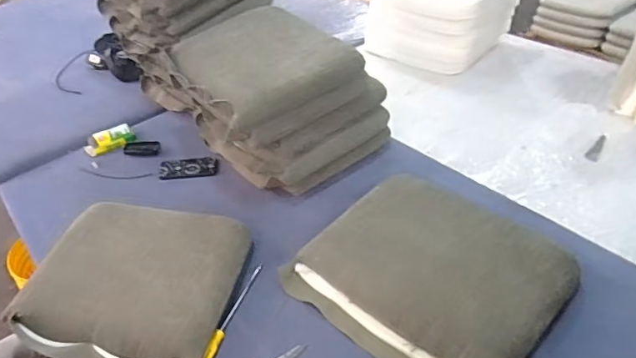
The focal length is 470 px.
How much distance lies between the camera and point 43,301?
2.964 ft

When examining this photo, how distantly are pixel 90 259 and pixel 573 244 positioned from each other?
1.081 metres

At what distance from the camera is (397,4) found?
230.2 cm

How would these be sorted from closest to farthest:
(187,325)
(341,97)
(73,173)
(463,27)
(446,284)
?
(187,325)
(446,284)
(341,97)
(73,173)
(463,27)

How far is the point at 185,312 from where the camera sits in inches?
33.62

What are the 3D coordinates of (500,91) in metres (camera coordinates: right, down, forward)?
(0.734, -0.354, 2.113)

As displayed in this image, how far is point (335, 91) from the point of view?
1.223 meters

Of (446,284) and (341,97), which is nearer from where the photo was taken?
(446,284)

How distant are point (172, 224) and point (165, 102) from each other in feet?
2.533

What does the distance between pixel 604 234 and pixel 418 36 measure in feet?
4.024

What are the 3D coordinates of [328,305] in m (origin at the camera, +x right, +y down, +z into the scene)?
(0.019, 0.258, 0.965)

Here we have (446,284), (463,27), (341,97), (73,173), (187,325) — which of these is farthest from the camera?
(463,27)

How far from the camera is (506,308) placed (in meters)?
0.913

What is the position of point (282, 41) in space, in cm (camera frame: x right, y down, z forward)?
(-10.2, -37.4, 131.9)

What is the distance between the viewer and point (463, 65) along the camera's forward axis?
7.130 feet

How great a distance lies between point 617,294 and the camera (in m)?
1.021

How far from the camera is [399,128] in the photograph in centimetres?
189.5

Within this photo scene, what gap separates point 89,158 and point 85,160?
15 mm

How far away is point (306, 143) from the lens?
1232 millimetres

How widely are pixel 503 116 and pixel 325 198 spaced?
0.971 meters

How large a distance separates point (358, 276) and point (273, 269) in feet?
0.604

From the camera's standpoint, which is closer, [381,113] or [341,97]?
[341,97]

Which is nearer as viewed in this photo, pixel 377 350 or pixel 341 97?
pixel 377 350
